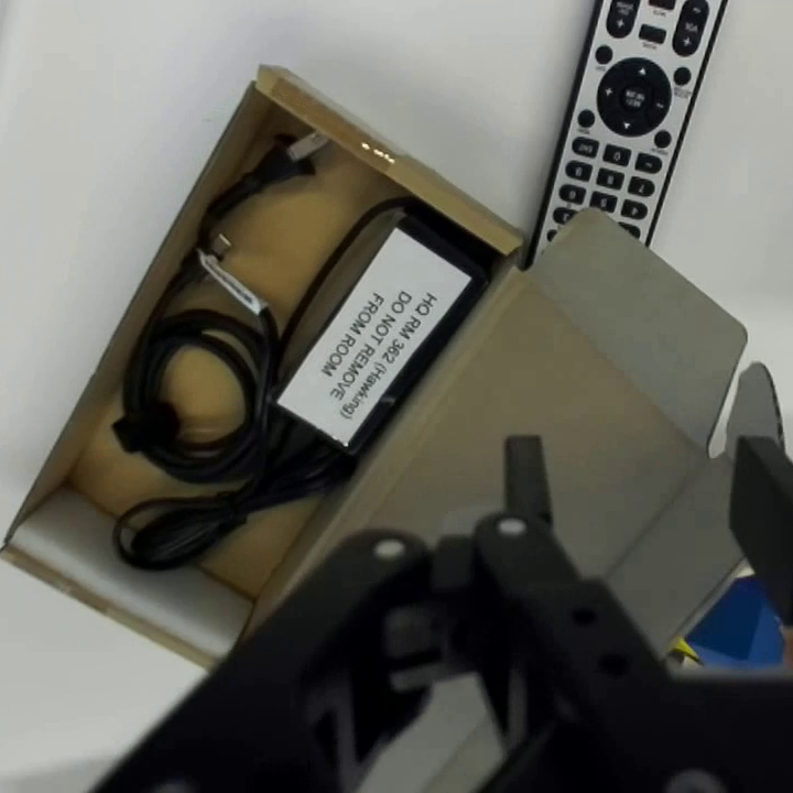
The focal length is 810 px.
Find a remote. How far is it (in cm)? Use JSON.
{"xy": [627, 122], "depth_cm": 33.0}
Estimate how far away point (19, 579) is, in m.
0.426
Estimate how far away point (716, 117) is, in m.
0.348
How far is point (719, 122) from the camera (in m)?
0.348
